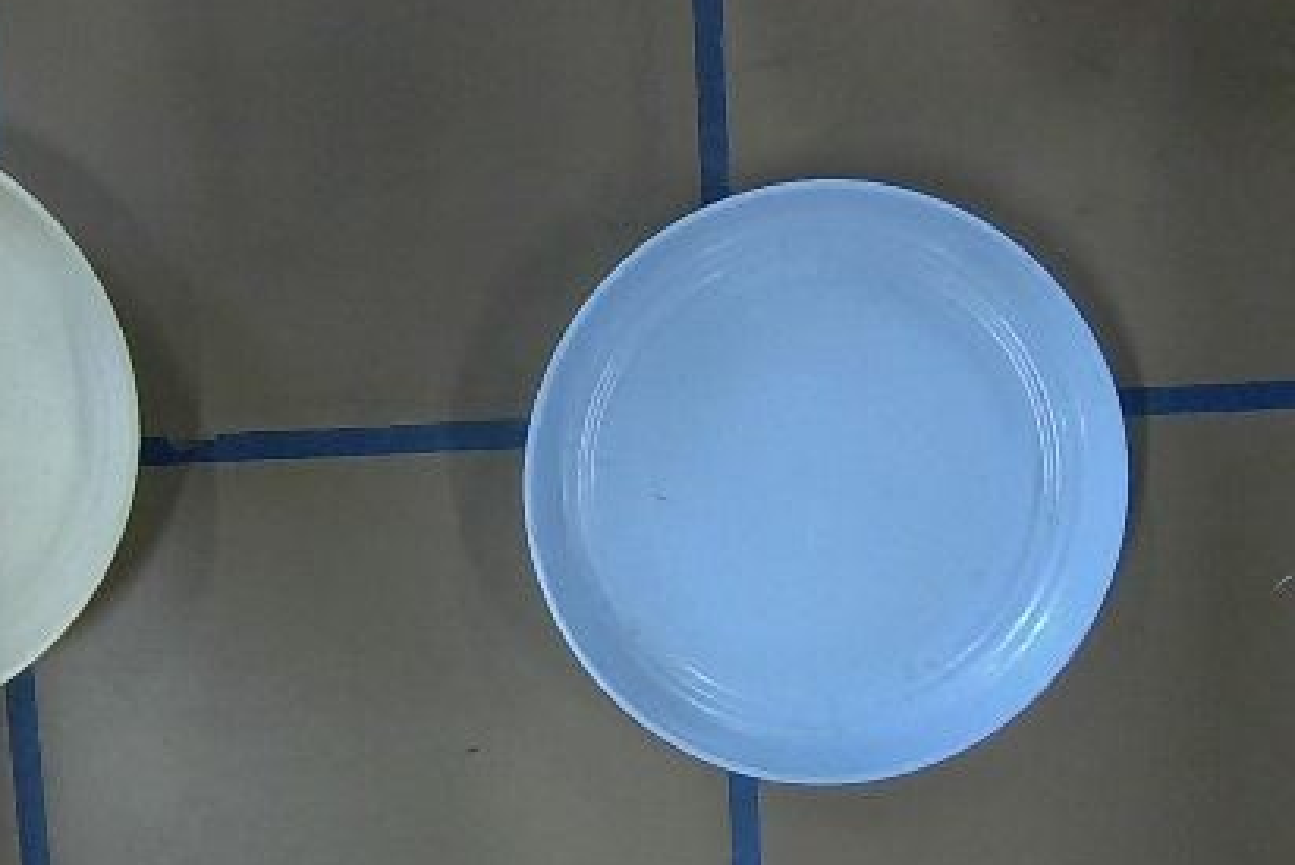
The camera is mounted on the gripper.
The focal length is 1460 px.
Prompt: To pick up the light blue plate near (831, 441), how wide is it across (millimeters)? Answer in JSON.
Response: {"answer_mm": 200}

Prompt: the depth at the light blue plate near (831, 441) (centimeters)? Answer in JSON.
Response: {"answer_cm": 49.9}

